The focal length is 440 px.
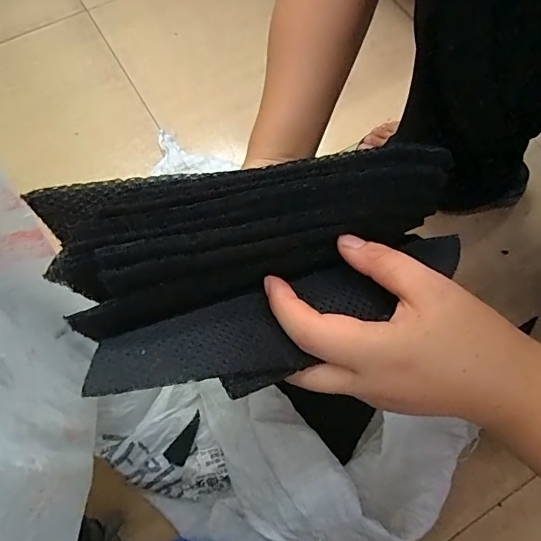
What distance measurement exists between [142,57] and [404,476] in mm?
747

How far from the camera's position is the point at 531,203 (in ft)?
2.089

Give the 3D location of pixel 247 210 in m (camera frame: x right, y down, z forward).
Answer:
(-0.011, -0.028, 0.201)

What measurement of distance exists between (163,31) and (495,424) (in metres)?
0.809

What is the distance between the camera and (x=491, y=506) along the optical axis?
50.0cm

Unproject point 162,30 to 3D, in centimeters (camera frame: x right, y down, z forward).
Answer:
(-19.2, -42.5, 77.7)

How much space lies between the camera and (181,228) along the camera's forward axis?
0.190 meters

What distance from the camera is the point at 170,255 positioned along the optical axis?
189 mm

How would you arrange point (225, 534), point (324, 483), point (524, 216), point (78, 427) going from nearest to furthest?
point (78, 427) < point (324, 483) < point (225, 534) < point (524, 216)

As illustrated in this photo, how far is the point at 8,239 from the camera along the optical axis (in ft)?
0.984

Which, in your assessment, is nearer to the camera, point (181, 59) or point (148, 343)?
point (148, 343)

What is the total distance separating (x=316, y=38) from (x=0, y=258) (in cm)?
29.8

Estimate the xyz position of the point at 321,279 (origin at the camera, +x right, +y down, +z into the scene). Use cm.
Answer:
(2.9, 0.5, 24.6)

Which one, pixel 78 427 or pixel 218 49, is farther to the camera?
pixel 218 49

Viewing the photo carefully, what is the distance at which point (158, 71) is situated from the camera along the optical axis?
2.444 ft

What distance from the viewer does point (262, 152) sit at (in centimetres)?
39.0

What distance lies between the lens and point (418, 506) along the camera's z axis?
1.171 feet

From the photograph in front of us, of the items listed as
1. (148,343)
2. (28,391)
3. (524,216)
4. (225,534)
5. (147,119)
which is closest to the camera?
(148,343)

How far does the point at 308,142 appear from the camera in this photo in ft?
1.302

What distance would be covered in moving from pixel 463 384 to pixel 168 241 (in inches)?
5.91

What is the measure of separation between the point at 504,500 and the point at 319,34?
53.1 cm

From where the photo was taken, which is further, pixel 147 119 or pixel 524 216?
pixel 147 119

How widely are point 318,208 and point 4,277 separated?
23.7 cm
